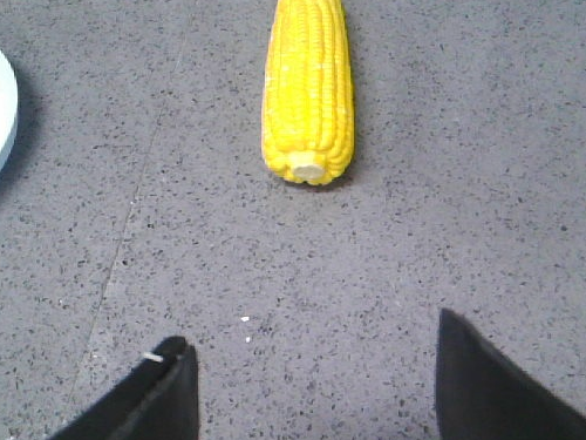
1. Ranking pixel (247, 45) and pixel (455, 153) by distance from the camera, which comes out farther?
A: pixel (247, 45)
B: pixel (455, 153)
A
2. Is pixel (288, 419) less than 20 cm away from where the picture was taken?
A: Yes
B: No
B
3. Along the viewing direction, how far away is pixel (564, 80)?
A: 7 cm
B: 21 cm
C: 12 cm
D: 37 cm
D
